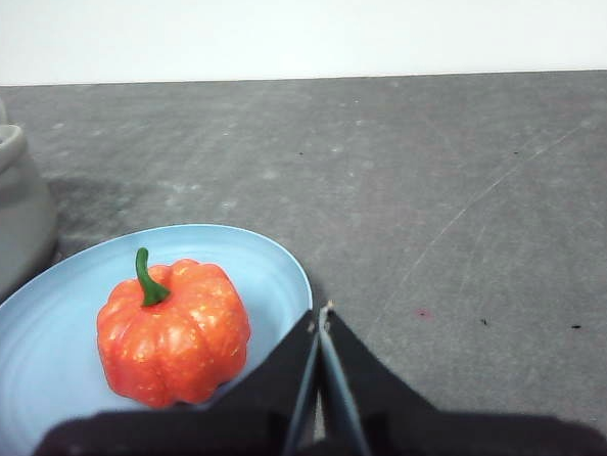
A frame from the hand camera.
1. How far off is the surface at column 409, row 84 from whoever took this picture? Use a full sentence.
In this image, the depth of the surface at column 409, row 84 is roughly 26.6 in.
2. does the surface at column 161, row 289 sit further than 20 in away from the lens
no
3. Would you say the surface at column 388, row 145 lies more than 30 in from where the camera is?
no
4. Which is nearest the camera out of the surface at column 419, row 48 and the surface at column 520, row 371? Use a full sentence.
The nearer to the camera, of the surface at column 419, row 48 and the surface at column 520, row 371, is the surface at column 520, row 371.
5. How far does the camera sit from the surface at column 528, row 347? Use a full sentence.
Seen from the camera, the surface at column 528, row 347 lies at a depth of 10.3 in.
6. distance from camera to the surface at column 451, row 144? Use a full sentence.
The surface at column 451, row 144 is at a depth of 19.3 in.
